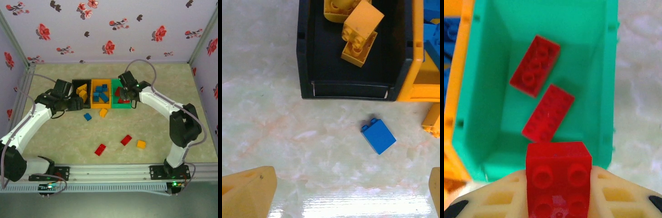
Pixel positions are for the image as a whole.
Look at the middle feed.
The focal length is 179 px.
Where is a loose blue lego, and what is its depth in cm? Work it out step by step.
Location: (377, 137)
Edge pixels: (369, 124), (387, 148)
Size in pixels = √((387 − 369)² + (148 − 124)²) = 30 px
Physical size ≈ 4.1 cm
Distance = focal length × physical size / size in pixels = 179 × 4.1 / 30 = 24.5 cm
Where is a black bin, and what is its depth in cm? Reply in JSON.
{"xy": [325, 63], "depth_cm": 24.9}
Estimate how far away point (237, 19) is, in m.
0.239
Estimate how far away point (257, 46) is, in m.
0.241
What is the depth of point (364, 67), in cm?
25.6
